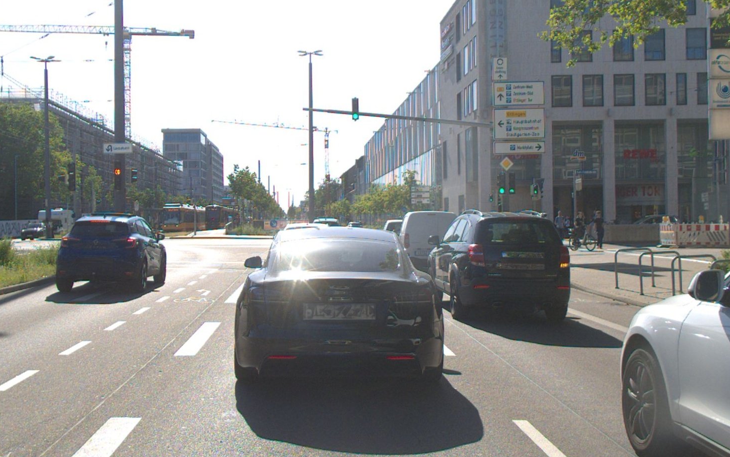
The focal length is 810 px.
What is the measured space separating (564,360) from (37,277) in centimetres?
1363

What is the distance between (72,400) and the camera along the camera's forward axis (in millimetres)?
6849

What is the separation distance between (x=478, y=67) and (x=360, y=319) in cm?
6266

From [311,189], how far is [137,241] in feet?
167

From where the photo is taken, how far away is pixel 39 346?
9635mm

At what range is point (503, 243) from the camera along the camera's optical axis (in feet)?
40.5

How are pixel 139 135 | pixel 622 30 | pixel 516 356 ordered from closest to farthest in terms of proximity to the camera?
pixel 516 356, pixel 622 30, pixel 139 135

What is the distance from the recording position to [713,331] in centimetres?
474

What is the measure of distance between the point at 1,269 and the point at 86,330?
7.46m

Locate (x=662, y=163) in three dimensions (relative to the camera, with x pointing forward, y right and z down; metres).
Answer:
(70.72, 25.72, -5.35)

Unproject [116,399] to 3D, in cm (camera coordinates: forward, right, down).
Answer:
(697, -217, 142)

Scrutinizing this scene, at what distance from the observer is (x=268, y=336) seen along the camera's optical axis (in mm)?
6769

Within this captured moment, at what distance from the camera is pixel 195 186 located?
67.2 meters

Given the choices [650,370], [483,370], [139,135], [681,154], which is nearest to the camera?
[650,370]

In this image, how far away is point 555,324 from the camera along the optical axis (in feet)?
41.7

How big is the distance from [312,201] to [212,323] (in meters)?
55.5

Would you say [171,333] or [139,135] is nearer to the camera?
[171,333]

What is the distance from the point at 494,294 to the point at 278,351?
615 centimetres

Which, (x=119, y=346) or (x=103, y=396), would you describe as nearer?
(x=103, y=396)

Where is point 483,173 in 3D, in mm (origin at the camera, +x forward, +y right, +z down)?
(67234, 9787, -4329)

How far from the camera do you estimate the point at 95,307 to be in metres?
14.0

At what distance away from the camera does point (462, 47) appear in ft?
242

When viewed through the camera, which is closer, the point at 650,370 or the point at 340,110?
the point at 650,370
